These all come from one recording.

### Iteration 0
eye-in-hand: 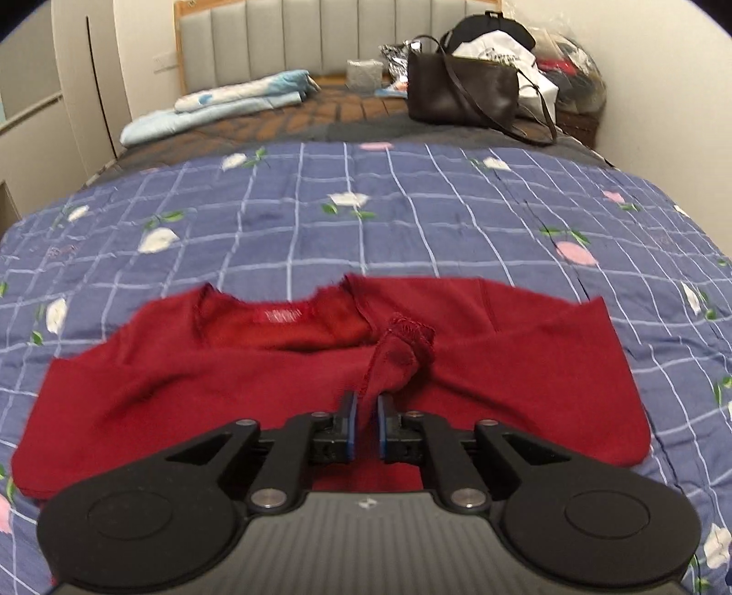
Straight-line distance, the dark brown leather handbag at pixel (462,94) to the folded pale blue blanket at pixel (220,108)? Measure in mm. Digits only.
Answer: 711
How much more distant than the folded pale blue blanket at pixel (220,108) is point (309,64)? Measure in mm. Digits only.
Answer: 299
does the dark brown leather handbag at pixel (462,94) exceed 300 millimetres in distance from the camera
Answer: yes
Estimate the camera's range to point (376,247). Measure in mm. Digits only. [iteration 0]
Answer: 328

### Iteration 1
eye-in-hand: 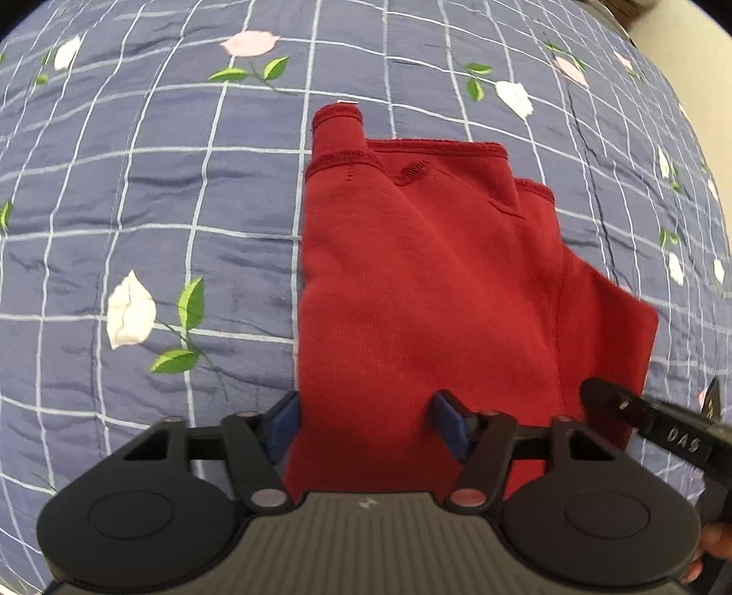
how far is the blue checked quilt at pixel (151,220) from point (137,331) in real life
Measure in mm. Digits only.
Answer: 75
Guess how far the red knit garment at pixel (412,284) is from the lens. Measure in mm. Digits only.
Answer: 154
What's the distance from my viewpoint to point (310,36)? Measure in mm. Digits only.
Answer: 224
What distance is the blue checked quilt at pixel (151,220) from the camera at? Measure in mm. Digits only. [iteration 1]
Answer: 188
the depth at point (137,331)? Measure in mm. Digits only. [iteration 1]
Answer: 177
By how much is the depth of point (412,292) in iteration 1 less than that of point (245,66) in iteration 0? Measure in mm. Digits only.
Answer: 926
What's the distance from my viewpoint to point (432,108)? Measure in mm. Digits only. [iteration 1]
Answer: 242
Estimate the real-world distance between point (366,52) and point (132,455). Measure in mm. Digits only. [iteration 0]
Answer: 1539
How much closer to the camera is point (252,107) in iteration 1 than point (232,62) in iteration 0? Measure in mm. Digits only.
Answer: 848
